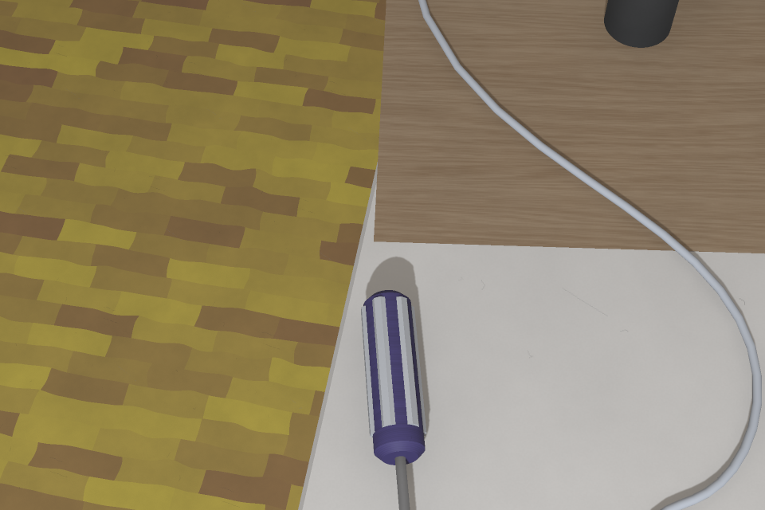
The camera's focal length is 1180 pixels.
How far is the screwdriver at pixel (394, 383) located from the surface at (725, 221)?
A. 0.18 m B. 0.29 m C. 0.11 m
A
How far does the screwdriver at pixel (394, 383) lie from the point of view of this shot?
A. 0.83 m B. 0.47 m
B
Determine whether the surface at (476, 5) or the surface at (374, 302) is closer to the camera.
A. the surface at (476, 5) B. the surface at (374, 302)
B
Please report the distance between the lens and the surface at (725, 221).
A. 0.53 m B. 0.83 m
A
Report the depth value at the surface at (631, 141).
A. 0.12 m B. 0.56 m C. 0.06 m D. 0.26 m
B
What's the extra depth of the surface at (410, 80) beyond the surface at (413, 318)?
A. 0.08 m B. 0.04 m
A
